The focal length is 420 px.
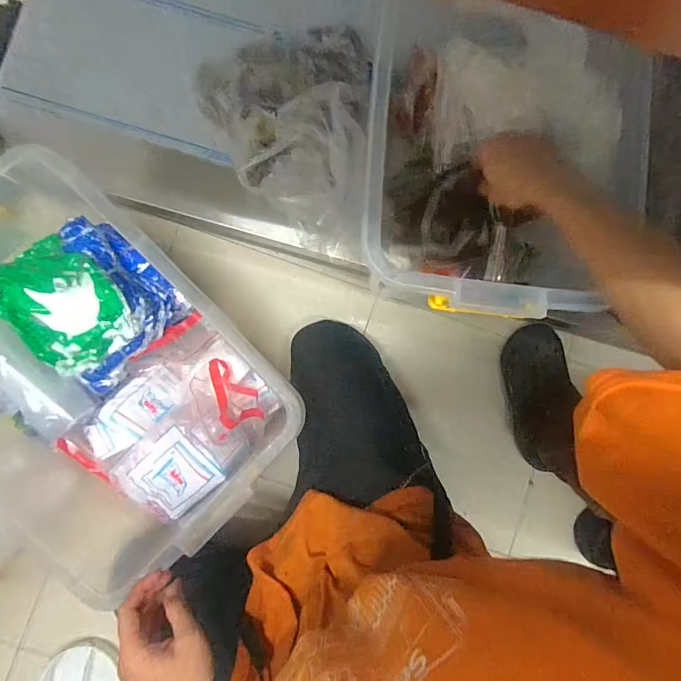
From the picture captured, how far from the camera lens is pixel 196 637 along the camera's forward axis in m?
0.417

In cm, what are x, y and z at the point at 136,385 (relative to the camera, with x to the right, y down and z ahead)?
(-33.2, 7.3, 71.1)

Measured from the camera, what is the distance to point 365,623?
1.220 feet

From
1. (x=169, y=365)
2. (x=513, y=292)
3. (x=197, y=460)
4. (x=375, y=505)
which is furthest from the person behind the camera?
(x=169, y=365)

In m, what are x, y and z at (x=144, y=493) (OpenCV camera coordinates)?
(-0.297, 0.232, 0.663)

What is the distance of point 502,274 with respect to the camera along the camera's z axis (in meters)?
0.554

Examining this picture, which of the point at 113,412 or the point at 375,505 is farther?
the point at 113,412

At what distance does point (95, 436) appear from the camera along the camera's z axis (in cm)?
70.2

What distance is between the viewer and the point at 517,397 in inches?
30.87

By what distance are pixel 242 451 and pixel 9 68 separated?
65.2cm

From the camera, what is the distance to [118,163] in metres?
0.695

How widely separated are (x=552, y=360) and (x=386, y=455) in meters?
0.375

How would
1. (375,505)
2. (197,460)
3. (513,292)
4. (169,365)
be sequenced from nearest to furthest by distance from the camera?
(513,292) → (375,505) → (197,460) → (169,365)

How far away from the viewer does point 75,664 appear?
0.772m

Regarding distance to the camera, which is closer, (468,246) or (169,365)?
(468,246)

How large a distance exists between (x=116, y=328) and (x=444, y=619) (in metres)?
0.581

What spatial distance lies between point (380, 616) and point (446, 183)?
470mm

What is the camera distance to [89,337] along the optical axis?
2.119ft

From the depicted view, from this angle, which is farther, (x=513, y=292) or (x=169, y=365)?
(x=169, y=365)

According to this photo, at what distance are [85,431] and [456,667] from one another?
66.0cm

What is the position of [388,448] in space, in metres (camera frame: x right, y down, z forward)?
(0.070, 0.156, 0.613)

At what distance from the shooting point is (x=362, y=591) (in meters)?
0.395

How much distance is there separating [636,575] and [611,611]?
0.113 ft
